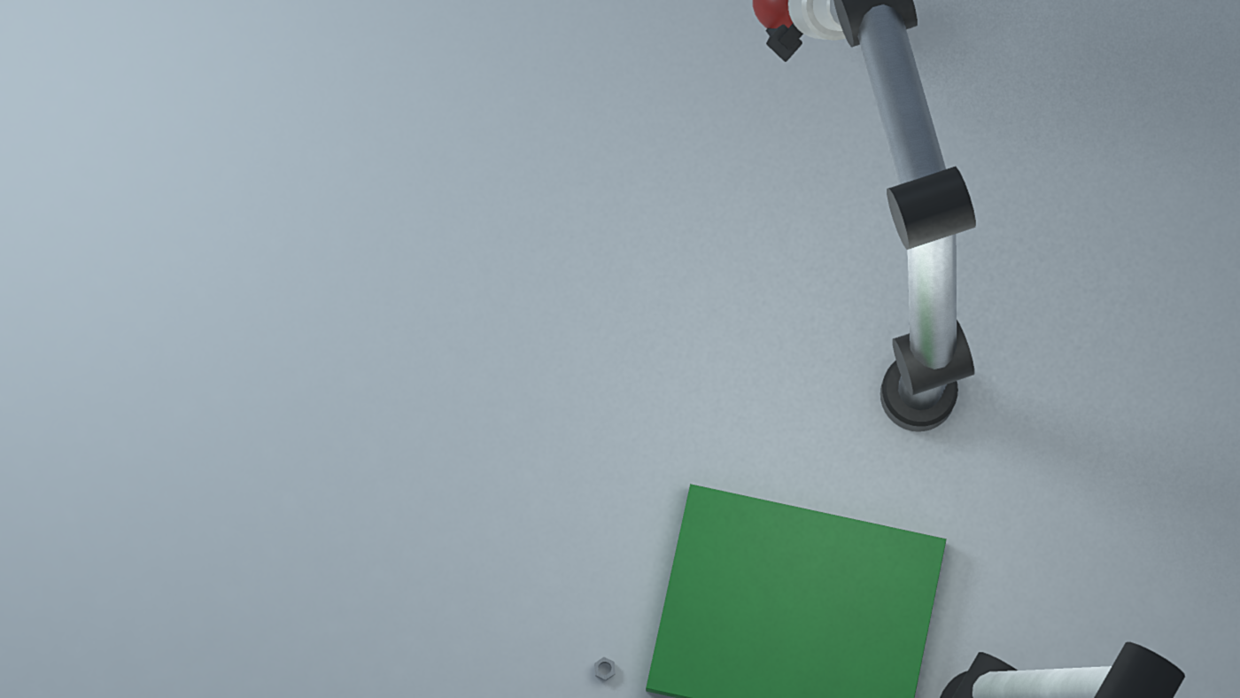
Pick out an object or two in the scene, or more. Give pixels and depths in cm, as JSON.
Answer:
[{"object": "nut", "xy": [599, 663], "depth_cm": 353.6}]

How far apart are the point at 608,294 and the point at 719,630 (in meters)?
0.351

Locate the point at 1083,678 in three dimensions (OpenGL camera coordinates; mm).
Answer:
(383, -273, -3060)

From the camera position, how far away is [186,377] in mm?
3604

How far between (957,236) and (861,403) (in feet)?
0.632

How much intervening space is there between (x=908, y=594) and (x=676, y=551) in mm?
225

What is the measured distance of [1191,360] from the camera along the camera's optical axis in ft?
11.836

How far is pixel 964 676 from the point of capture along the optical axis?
3408mm

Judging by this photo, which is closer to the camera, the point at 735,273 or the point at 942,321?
the point at 942,321

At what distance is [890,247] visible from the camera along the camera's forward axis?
3.631m

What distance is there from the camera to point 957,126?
3656mm

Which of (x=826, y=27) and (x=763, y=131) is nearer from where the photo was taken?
(x=826, y=27)

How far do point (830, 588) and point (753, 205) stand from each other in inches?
15.38

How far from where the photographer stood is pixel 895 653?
3524 millimetres

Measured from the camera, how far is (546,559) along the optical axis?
11.705 feet

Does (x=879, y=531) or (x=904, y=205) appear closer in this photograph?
(x=904, y=205)

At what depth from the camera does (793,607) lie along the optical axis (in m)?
3.533

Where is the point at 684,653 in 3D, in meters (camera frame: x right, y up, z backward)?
(0.061, -0.290, -3.524)
